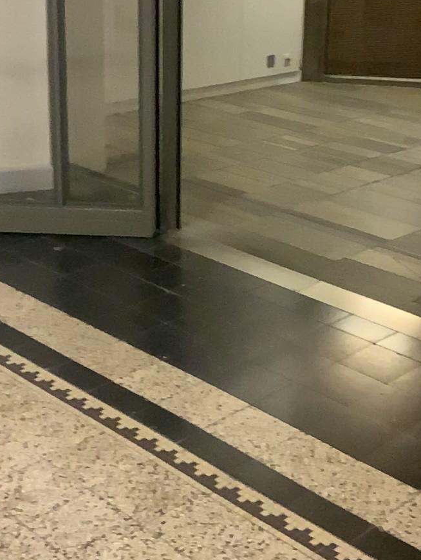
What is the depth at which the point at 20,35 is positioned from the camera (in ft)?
15.8

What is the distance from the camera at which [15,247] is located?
4261mm

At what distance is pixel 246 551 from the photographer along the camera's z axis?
8.13 feet

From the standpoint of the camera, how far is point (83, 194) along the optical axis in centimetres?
476

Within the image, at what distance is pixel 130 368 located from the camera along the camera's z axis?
3308 mm

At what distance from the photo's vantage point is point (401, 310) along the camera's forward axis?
3.75m

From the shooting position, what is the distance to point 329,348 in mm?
3457

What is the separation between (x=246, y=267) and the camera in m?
4.10

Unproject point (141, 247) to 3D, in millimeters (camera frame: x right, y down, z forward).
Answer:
(-287, -135, 4275)

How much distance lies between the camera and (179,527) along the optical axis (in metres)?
2.56
